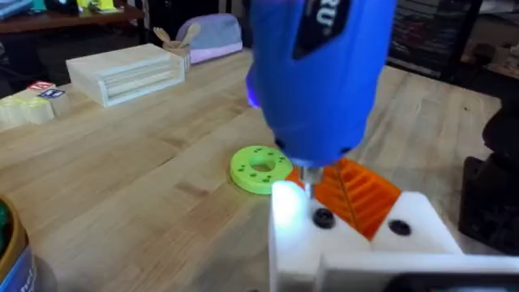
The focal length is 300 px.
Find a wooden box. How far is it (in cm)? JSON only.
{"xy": [117, 75], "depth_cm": 55.0}
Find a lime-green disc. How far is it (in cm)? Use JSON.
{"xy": [260, 165], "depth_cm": 44.2}
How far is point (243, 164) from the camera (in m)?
0.419
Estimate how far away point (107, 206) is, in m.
0.360
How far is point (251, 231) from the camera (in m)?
0.352
